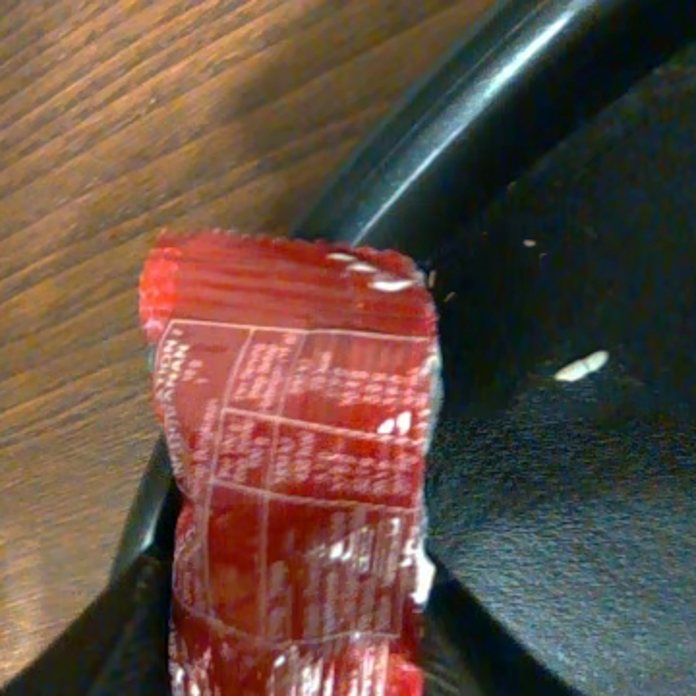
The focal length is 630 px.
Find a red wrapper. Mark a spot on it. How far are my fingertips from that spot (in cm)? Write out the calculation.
Where the fingertips would meet: at (284, 571), depth ≈ 9.5 cm
Red wrapper: at (285, 321), depth ≈ 7.3 cm
Forward = object depth - fingertip depth = 7.3 - 9.5 = -2.2 cm
Right of the fingertips ≈ 0.0 cm
Down from the fingertips ≈ -3.7 cm
Distance = √(forward² + right² + down²) = √((-2.2)² + 0.0² + (-3.7)²) = 4.3 cm
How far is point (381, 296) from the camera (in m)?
0.074
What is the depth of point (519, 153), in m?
0.088
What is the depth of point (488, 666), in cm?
5.9
